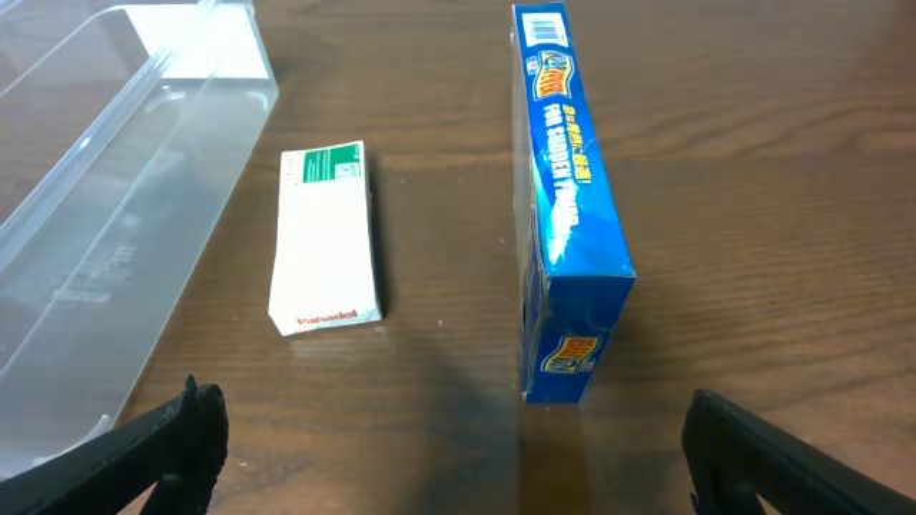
Locate the blue box and estimate the distance from the camera (centimeters). Write 'skip' for anything that's not in the picture. Answer: [573, 215], 14.0 centimetres
